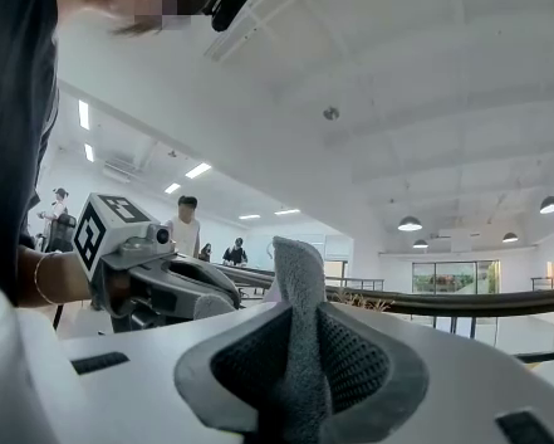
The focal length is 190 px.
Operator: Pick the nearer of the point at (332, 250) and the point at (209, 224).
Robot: The point at (332, 250).
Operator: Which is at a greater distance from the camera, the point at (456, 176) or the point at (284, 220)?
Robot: The point at (284, 220).
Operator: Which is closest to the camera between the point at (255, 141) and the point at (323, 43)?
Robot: The point at (323, 43).
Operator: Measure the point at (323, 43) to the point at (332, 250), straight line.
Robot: 5.33 m.
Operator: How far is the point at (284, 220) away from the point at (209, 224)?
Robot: 2.71 m.
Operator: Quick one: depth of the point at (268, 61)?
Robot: 2.13 m.
